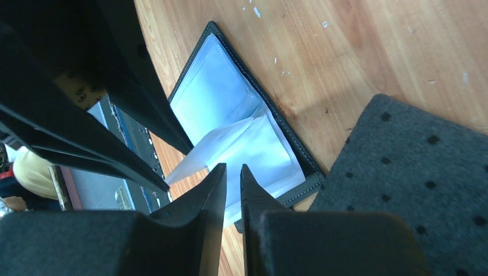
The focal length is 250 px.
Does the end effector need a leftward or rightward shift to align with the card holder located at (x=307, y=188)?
right
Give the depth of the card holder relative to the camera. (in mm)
171 millimetres
